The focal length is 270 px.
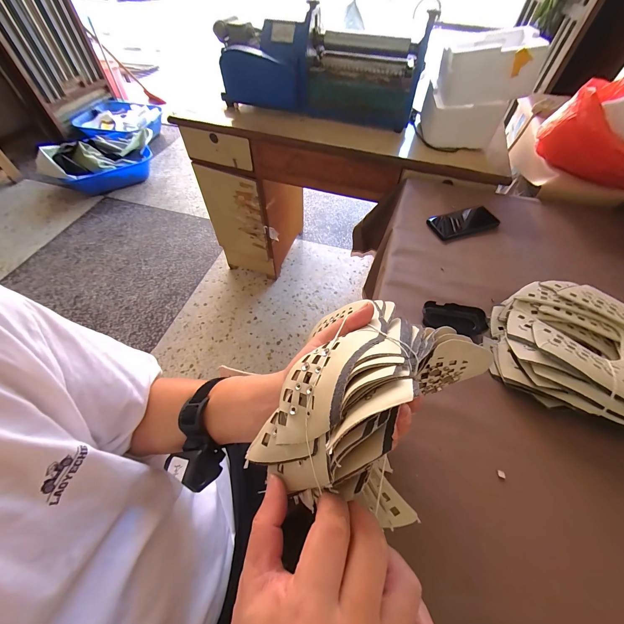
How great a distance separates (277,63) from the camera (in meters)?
0.837

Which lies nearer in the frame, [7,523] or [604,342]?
[7,523]

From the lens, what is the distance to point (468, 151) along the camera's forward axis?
0.793 m

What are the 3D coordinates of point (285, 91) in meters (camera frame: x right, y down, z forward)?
(-0.088, -0.738, 0.918)

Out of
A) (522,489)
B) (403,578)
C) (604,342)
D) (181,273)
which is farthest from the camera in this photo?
(181,273)

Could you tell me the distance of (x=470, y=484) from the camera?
37.2 centimetres

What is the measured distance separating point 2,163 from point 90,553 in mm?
2597

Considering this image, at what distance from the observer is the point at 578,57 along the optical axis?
101.4cm

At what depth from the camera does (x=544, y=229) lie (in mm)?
662

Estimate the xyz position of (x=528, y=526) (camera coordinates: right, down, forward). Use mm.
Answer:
(272, 269, 345)

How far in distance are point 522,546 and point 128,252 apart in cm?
188.2

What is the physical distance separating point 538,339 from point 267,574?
0.489 m

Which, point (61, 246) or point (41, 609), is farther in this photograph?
point (61, 246)

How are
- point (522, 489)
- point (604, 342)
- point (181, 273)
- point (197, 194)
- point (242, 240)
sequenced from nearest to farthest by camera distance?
1. point (522, 489)
2. point (604, 342)
3. point (242, 240)
4. point (181, 273)
5. point (197, 194)

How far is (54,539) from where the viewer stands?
21.0 cm

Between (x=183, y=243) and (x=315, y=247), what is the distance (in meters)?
0.782

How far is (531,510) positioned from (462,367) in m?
0.228

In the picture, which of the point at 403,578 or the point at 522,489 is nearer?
the point at 403,578

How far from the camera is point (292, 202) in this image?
1360mm

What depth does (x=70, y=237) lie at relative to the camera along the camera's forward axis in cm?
160.8

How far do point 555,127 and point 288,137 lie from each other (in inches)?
28.47

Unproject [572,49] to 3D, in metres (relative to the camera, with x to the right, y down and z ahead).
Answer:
(0.952, -0.959, 1.002)

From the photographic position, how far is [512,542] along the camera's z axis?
13.29 inches
